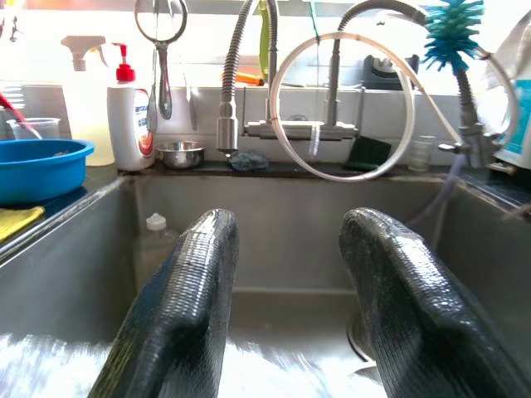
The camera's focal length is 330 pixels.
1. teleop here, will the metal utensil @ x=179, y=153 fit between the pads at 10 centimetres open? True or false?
true
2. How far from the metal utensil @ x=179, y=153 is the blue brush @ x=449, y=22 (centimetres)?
40.7 centimetres
